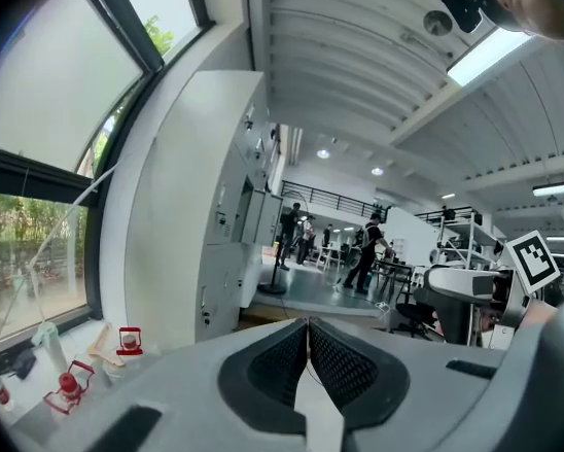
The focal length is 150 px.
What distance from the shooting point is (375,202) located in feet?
17.153

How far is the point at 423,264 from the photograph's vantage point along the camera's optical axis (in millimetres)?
4238

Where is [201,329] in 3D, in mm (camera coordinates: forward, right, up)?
(597, -389, -467)

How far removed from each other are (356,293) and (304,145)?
5.079 m

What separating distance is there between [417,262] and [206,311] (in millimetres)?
6499

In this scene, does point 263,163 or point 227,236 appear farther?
point 263,163

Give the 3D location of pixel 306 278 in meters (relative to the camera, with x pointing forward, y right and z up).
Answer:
(3.172, 0.508, -1.128)

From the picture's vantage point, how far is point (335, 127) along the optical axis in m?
1.893

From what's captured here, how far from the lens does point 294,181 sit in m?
5.477

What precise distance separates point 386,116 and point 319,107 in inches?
36.59

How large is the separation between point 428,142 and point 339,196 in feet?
12.176

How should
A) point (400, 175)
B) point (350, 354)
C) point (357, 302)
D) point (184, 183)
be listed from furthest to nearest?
point (400, 175)
point (357, 302)
point (184, 183)
point (350, 354)

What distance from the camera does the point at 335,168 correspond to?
17.559 feet

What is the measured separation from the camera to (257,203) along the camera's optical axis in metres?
1.194

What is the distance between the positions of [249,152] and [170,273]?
73.1 cm

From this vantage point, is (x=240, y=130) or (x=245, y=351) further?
(x=240, y=130)

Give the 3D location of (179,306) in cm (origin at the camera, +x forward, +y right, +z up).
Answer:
(55.0, -43.9, -32.2)

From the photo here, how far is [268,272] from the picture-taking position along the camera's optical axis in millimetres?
3023

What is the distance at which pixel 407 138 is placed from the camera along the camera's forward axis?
173.3 centimetres

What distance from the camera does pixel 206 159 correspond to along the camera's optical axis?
23.81 inches

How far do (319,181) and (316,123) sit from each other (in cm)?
361.3

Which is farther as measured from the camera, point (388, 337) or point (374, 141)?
point (374, 141)

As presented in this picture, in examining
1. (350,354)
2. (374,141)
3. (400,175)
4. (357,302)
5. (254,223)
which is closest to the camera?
(350,354)
